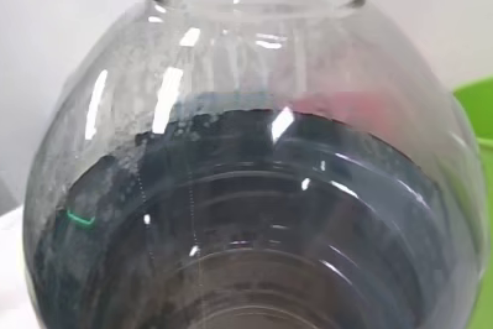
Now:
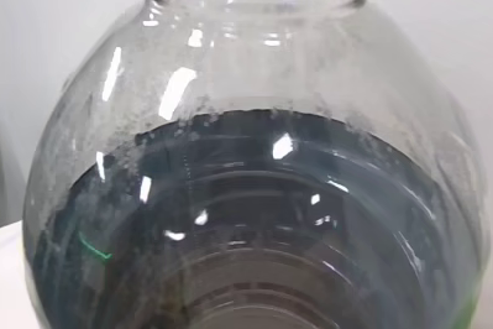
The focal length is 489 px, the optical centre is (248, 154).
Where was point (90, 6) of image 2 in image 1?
out of view
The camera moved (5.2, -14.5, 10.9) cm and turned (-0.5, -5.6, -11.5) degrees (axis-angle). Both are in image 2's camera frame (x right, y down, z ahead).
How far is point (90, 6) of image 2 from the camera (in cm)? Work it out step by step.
Match in image 1: out of view, so can't triangulate
Depth by eye ≈ 76.2 cm
